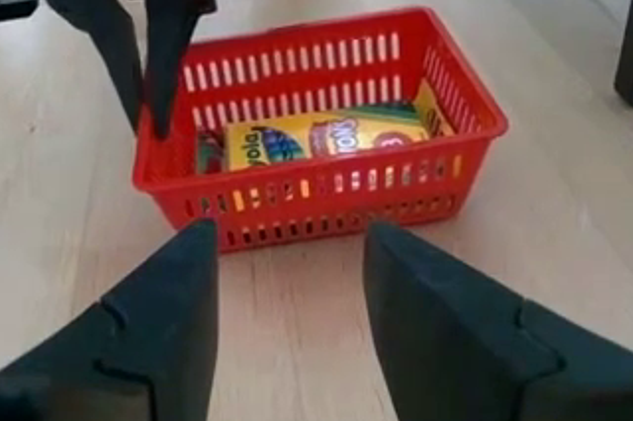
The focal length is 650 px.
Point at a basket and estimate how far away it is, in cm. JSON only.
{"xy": [349, 62], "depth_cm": 34.8}
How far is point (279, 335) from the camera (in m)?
0.262
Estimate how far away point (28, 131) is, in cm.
41.1
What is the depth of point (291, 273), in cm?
28.7
